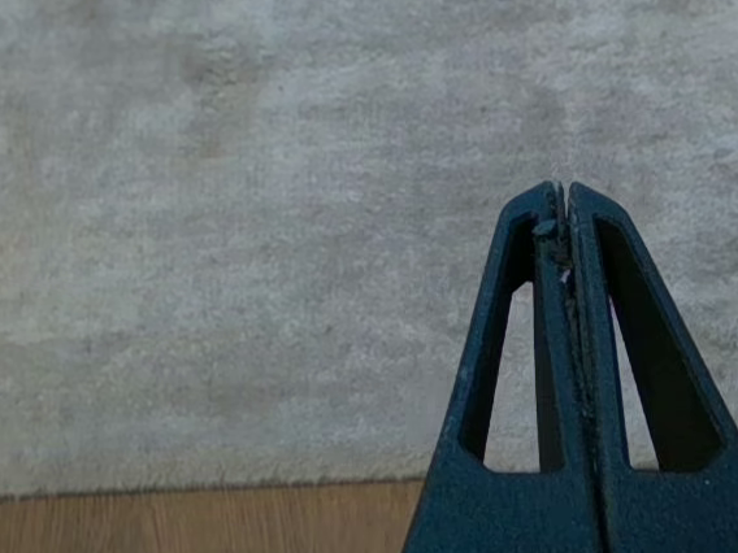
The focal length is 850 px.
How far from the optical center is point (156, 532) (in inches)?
26.66

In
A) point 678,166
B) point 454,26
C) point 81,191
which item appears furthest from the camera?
point 81,191

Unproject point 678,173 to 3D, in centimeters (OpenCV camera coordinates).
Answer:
(23.4, -7.8, 60.4)

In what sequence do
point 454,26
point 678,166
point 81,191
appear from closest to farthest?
point 678,166 < point 454,26 < point 81,191

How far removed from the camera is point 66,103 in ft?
2.361

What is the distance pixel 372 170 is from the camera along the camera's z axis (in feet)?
2.161

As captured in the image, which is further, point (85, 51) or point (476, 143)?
point (85, 51)

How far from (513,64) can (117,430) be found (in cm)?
42.1

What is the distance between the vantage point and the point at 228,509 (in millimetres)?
665

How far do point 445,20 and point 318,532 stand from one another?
0.410 metres

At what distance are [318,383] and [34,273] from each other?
0.253 meters

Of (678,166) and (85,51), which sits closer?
(678,166)

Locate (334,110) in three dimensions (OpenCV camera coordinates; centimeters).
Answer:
(-2.5, -13.1, 67.1)

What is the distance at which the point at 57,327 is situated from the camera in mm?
707

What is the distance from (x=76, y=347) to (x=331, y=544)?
0.256 m

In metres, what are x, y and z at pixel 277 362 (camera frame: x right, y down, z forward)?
(-0.067, 0.066, 0.658)

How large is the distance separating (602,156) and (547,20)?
4.66 inches

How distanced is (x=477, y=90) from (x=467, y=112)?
1.9 cm

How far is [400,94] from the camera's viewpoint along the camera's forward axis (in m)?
0.660

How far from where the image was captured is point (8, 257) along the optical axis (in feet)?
2.366

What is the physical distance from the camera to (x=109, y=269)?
0.700 m

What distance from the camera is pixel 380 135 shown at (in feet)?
2.167
